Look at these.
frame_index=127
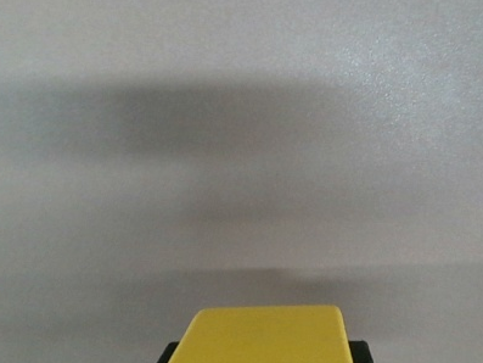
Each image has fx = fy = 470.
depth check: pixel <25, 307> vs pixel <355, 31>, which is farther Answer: pixel <25, 307>
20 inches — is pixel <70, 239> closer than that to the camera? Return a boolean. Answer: true
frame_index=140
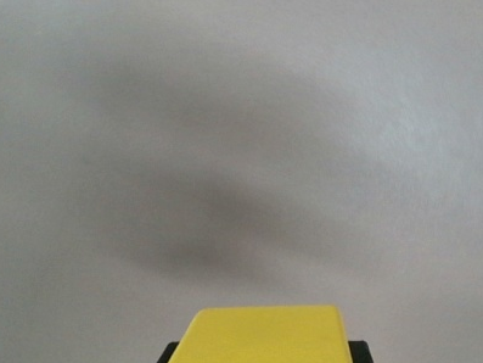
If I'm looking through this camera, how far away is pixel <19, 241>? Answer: around 12.7 inches
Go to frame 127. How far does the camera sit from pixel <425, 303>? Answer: around 7.8 inches
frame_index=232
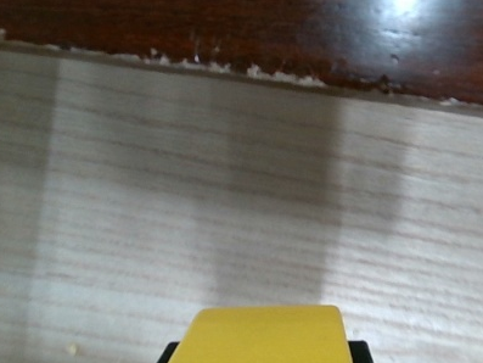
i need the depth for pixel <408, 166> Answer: around 8.0 inches
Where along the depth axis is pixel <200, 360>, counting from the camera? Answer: around 4.9 inches
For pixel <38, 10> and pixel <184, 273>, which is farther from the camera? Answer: pixel <184, 273>
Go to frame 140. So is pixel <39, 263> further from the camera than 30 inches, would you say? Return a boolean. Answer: false
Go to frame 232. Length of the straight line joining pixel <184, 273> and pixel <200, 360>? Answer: around 3.8 inches
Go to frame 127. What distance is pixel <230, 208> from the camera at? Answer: around 7.8 inches
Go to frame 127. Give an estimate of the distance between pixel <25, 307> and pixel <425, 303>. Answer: around 6.9 inches
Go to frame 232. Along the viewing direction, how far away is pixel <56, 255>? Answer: around 9.0 inches
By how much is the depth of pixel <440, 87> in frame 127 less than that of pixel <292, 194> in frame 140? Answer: 4.5 inches
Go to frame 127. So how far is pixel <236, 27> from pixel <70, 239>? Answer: around 4.4 inches
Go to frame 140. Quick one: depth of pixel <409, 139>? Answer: around 11.0 inches
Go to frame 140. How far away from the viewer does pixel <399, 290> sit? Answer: around 11.6 inches
